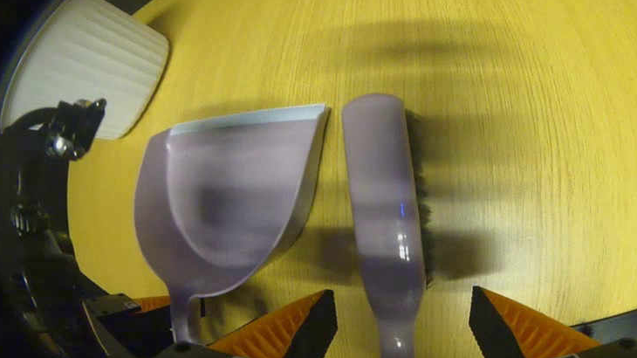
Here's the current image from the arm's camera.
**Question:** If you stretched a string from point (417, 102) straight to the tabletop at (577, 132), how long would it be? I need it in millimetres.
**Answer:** Just about 123 mm.

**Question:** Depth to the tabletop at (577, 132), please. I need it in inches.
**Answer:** Somewhere near 5.6 in.

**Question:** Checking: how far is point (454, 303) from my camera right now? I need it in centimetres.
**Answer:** Roughly 16.3 cm.

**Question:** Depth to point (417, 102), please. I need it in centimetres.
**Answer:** The camera is 19.1 cm from point (417, 102).

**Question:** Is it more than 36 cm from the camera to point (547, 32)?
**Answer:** no

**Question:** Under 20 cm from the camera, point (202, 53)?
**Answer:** no

